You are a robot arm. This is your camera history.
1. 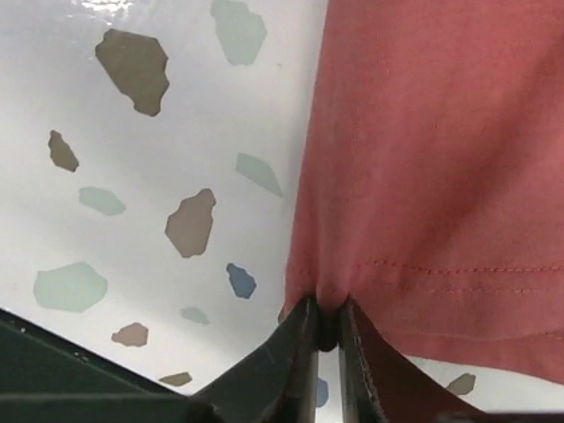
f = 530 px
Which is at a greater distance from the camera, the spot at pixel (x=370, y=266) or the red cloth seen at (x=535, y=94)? The spot at pixel (x=370, y=266)
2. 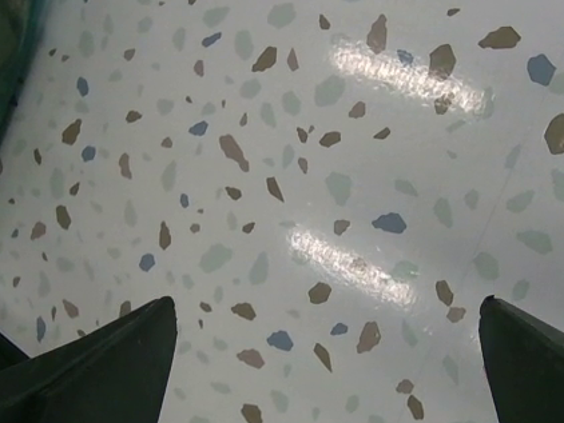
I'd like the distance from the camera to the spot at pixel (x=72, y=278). 42.8 centimetres
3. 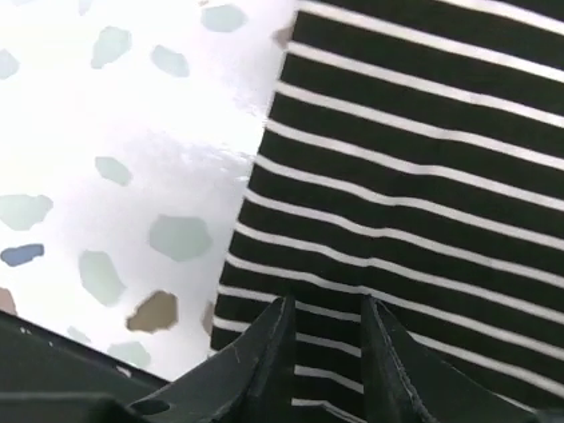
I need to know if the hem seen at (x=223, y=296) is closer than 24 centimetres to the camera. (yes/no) Yes
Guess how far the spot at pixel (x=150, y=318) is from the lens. 16.8 centimetres
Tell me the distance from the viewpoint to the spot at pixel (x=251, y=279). 15.5 centimetres
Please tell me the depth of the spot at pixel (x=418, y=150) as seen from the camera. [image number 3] 13.5 centimetres
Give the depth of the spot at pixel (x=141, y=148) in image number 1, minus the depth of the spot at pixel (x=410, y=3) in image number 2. -14.9 centimetres
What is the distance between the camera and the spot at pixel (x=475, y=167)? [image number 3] 13.3 centimetres
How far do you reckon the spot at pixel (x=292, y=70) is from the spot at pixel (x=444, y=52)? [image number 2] 9.2 centimetres
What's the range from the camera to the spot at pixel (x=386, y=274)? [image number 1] 14.3 centimetres
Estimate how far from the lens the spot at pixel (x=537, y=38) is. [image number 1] 11.8 centimetres
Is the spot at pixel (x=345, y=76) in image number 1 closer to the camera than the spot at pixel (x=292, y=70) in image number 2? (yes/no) Yes
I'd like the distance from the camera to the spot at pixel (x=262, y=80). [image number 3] 14.0 centimetres
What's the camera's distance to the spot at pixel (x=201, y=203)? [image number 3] 15.4 centimetres
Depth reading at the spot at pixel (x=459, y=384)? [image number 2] 26.5 centimetres
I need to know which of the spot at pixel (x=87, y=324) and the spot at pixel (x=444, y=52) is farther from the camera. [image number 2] The spot at pixel (x=87, y=324)
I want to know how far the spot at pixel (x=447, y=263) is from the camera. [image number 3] 14.2 centimetres
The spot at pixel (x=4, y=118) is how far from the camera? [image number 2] 47.1 centimetres
